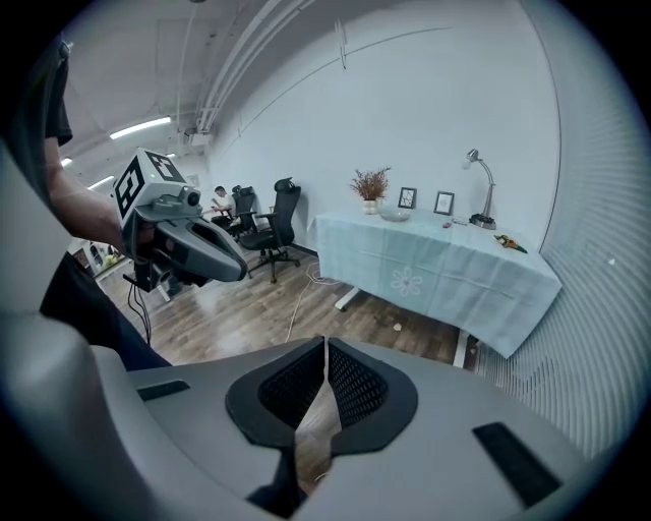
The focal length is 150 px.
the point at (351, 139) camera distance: 1.12 m
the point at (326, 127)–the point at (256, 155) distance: 1.52 m
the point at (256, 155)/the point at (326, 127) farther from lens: The point at (256, 155)
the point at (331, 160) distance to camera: 1.34 m
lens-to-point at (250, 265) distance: 2.03 m
